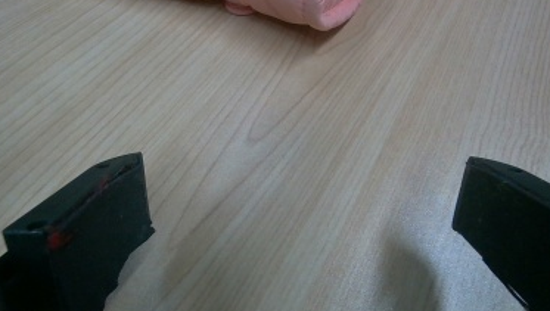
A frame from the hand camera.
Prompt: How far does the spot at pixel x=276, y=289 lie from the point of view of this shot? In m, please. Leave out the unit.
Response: 0.100

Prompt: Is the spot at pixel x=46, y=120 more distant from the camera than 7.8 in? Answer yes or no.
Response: no

